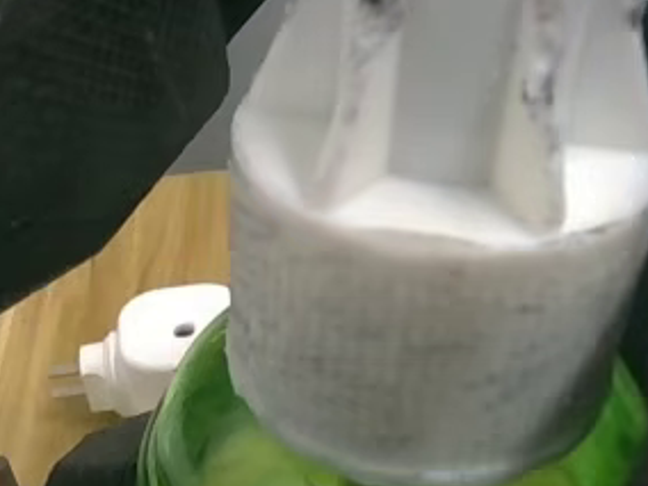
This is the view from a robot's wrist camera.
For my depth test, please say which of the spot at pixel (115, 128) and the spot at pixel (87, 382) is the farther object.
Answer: the spot at pixel (87, 382)
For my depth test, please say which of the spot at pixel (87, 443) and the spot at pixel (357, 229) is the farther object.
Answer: the spot at pixel (87, 443)
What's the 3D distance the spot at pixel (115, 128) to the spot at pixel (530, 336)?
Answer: around 0.037 m
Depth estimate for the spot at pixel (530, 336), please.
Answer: around 0.052 m
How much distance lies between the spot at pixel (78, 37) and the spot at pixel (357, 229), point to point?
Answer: around 0.028 m
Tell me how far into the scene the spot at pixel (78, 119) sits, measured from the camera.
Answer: around 0.068 m
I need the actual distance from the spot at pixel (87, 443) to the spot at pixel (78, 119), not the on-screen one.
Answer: around 0.027 m
